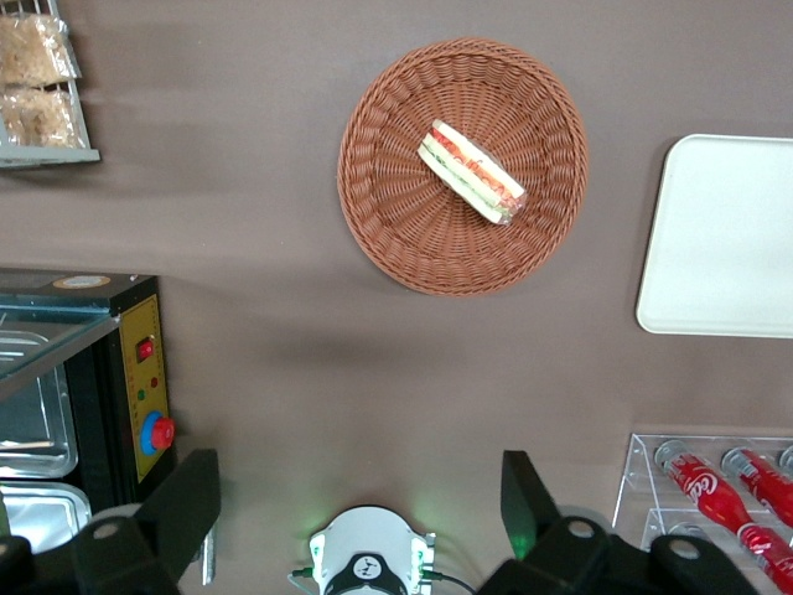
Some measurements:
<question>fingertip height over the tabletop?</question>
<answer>The tips are 49.4 centimeters up.</answer>
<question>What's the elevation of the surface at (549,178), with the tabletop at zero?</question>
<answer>It's 2.5 centimeters up.</answer>
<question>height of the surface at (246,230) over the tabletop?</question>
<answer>Its height is 0.0 centimeters.</answer>
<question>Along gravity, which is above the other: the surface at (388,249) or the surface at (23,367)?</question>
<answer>The surface at (23,367) is higher.</answer>
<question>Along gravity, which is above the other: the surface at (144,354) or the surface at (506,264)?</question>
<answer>The surface at (144,354) is higher.</answer>
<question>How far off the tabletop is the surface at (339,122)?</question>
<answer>It's 0.0 centimeters up.</answer>
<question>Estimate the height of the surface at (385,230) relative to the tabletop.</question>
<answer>Its height is 1.7 centimeters.</answer>
